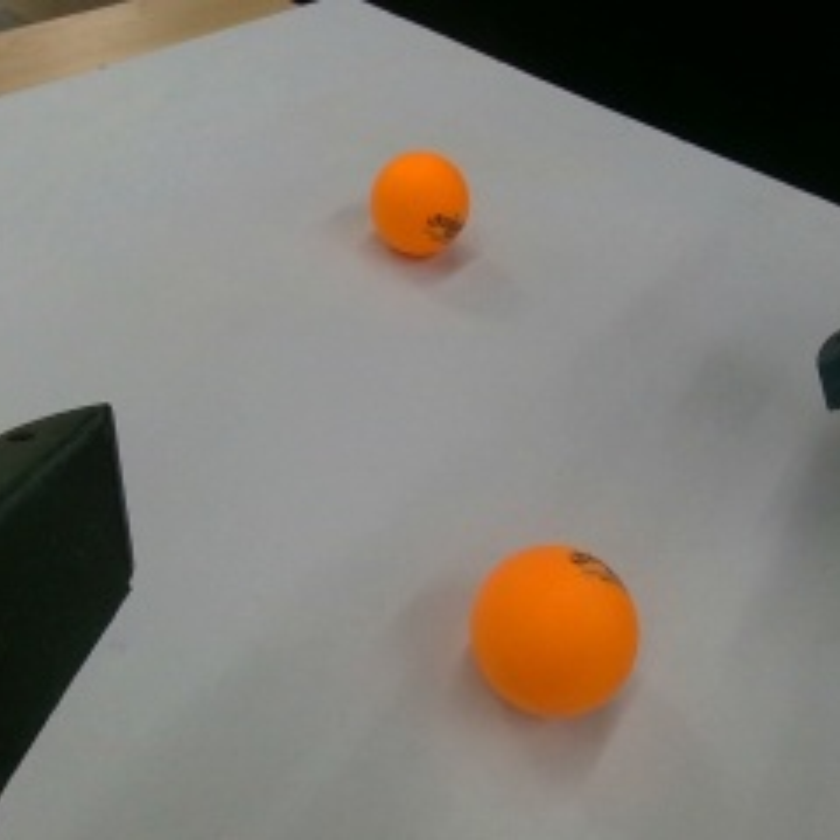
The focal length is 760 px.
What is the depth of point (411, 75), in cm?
43.3
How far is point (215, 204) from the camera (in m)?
0.318
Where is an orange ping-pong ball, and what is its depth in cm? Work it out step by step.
Pixel: (551, 610)
Opposite edges: (553, 547), (553, 715)
Size in pixels = 715 - 547 = 168 px
Real size: about 3.8 cm
Depth = focal length * real size / size in pixels = 760 * 3.8 / 168 = 17.2 cm
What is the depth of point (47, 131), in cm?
33.6
